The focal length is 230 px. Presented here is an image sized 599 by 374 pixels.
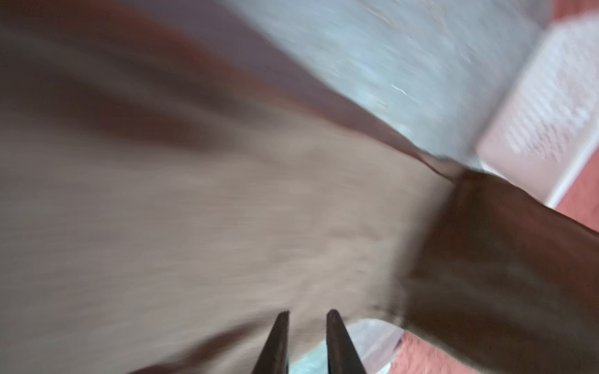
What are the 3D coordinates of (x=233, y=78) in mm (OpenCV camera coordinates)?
(-31, -48, 113)

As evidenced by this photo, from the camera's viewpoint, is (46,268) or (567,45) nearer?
(46,268)

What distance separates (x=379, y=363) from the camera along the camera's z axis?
60.9cm

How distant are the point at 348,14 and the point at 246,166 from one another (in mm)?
100

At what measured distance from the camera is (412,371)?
664 mm

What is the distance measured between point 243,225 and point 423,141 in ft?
0.679

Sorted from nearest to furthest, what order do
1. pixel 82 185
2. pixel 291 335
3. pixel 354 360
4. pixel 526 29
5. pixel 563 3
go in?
pixel 354 360 < pixel 82 185 < pixel 291 335 < pixel 526 29 < pixel 563 3

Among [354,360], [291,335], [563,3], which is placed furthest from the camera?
[563,3]

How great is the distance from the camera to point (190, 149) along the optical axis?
11.4cm

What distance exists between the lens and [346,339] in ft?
0.248

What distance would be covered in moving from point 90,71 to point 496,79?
0.400 m

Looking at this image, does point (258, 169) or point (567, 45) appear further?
point (567, 45)

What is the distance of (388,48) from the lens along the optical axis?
16.2 centimetres

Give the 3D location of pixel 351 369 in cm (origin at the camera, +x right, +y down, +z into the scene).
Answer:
(1.5, 4.7, 6.4)

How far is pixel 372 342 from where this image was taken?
0.469m

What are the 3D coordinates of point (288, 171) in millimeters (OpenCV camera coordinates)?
(-7, -9, 150)

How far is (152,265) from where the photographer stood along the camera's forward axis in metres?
0.122

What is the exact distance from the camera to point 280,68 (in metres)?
0.124

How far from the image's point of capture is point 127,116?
9.6 cm

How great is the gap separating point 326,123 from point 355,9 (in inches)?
2.43

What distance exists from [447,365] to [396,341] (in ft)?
0.472

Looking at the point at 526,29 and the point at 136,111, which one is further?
the point at 526,29

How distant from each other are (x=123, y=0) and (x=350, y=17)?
0.108 m
